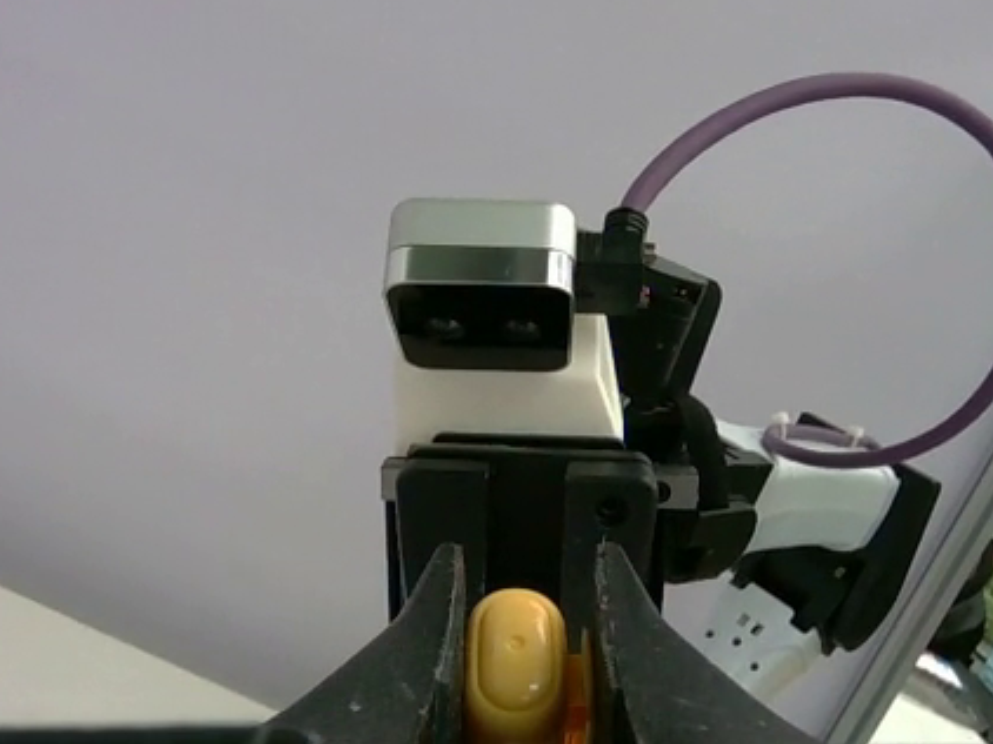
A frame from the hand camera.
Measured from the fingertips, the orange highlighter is 29 mm away.
